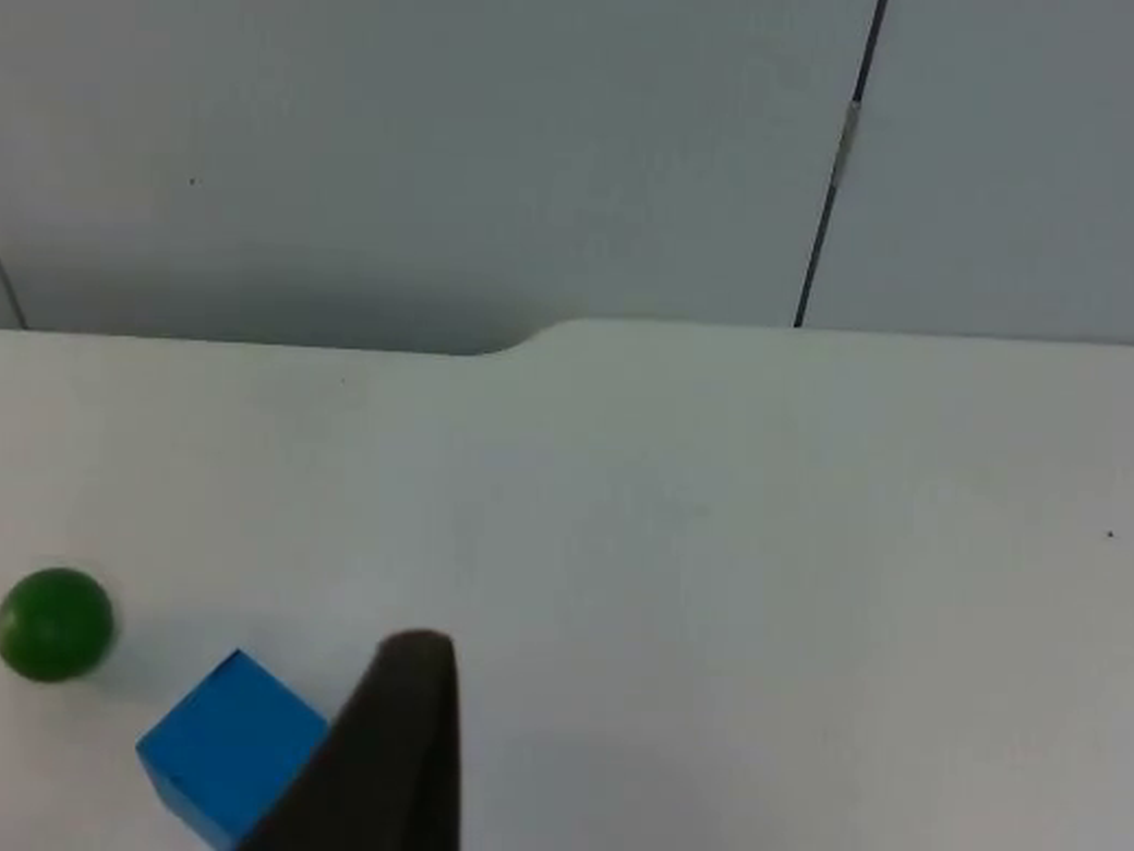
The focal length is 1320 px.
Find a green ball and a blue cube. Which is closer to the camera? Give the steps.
Green ball: pixel (53, 622), depth ≈ 51.9 cm
Blue cube: pixel (234, 747), depth ≈ 47.0 cm
Comparison: 47.0 < 51.9
Closer: blue cube
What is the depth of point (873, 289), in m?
0.649
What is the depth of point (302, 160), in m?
0.604
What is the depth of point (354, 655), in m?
0.554
